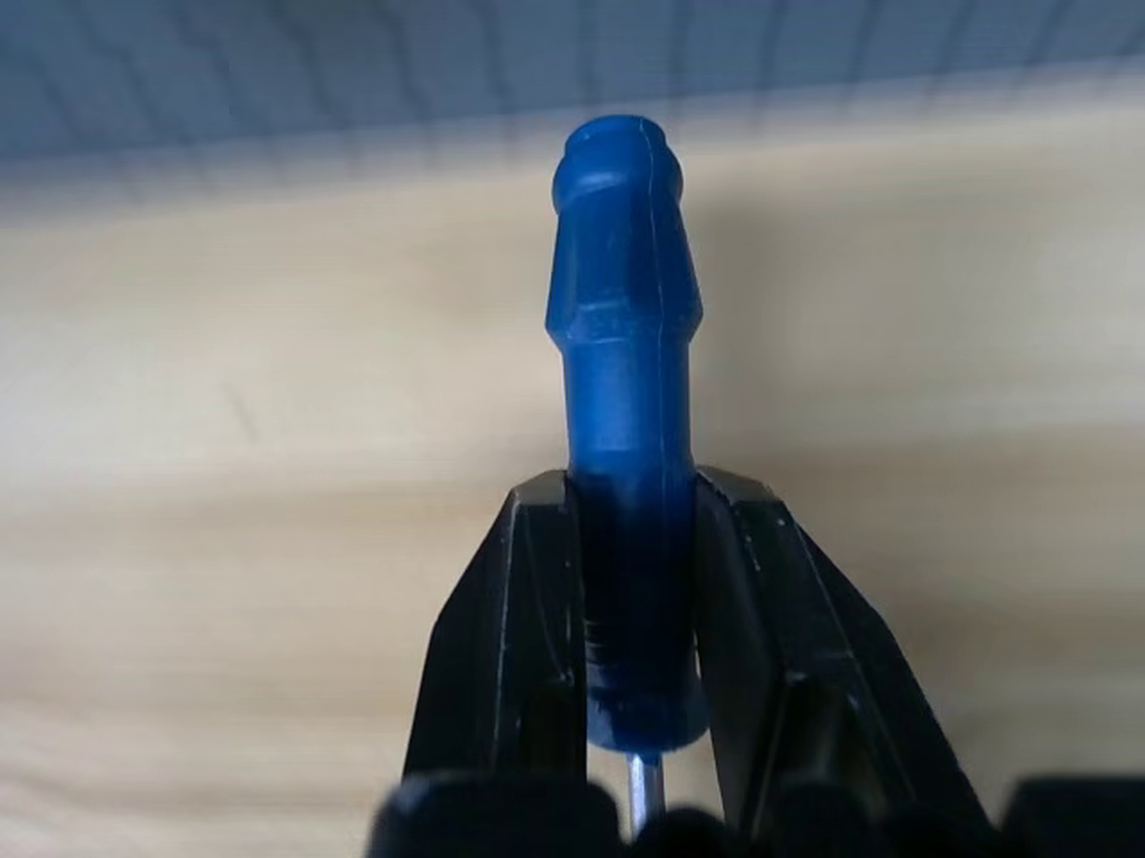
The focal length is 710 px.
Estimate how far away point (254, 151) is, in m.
0.234
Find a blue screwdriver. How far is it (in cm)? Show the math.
Location: (623, 449)
Opposite edges: (622, 116), (628, 751)
Apparent size = √((628 − 622)² + (751 − 116)²) = 635 px
True size ≈ 8.6 cm
Distance from the camera = focal length × true size ÷ apparent size = 710 × 8.6 ÷ 635 = 9.6 cm
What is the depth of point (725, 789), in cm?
7.5
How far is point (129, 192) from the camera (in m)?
0.245
